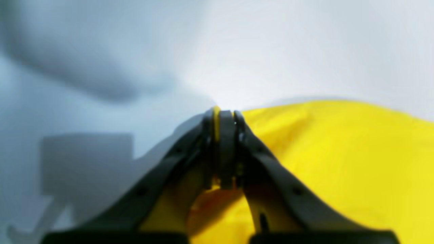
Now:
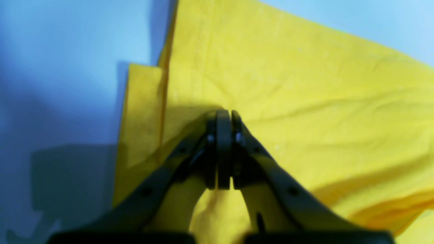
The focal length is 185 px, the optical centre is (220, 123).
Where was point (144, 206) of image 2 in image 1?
on the gripper
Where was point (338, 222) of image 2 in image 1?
on the gripper
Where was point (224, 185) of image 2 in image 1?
on the gripper
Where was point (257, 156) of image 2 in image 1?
on the gripper
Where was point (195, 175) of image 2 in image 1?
on the gripper
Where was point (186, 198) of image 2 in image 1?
on the gripper
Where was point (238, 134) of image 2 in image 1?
on the gripper
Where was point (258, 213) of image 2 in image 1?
on the gripper
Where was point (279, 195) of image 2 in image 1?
on the gripper
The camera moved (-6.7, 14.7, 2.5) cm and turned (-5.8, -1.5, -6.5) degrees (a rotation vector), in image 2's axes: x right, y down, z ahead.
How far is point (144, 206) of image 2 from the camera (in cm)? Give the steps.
Match in image 1: it moves with the camera, so can't triangulate
Depth ≈ 5.7 cm
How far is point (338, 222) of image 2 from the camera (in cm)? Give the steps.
Match in image 1: it moves with the camera, so can't triangulate
Depth ≈ 5.1 cm
